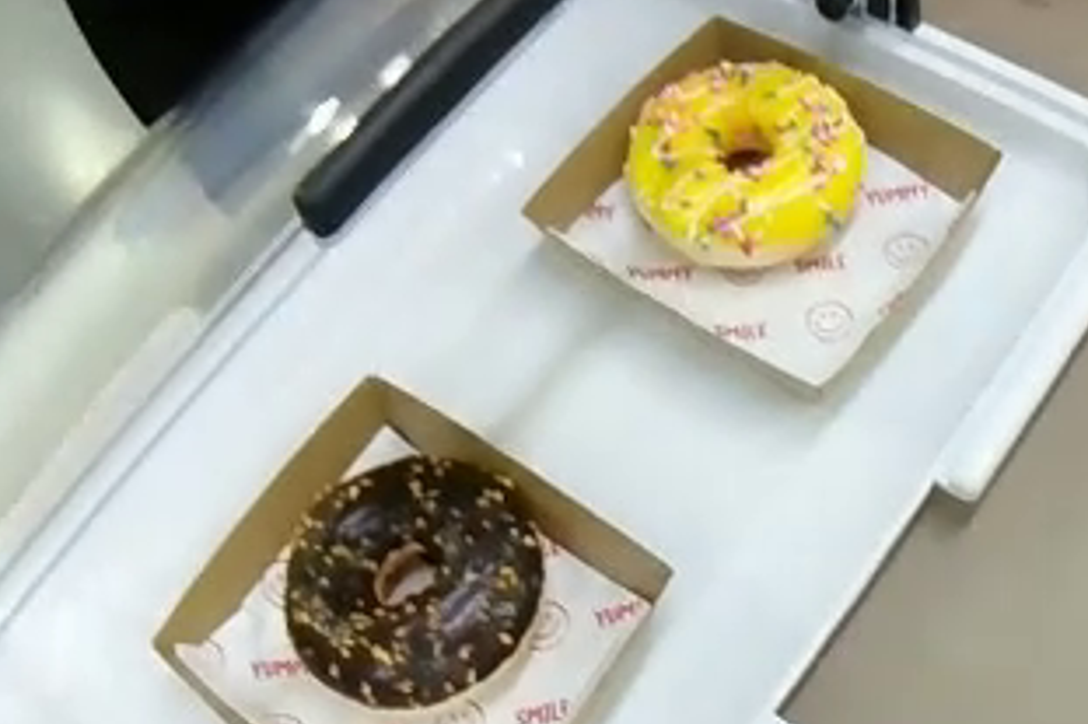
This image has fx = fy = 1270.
Q: To slide the yellow donut toward the centre of the photo, which side of it should I push, right or left?
a. left
b. right
A: b. right
Q: If you stood in front of the camera looking at it, would the cardboard tray at pixel (376, 407) be on your left?
a. no
b. yes
A: a. no
